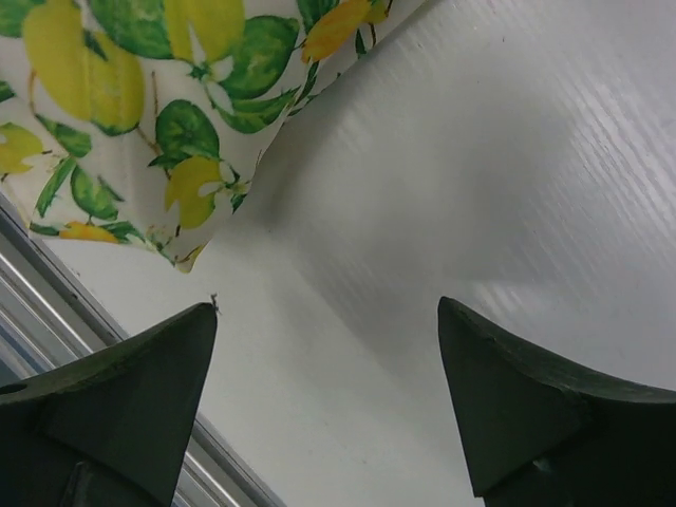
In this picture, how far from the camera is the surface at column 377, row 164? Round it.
approximately 15 cm
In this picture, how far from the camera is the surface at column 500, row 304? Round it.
approximately 16 cm
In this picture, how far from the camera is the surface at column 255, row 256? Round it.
approximately 19 cm
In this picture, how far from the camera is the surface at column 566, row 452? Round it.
approximately 7 cm
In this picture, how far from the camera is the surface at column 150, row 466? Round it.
approximately 10 cm
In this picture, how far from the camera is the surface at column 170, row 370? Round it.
approximately 11 cm
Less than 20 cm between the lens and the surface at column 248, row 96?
yep
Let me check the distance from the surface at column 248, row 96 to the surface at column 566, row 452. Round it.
approximately 10 cm
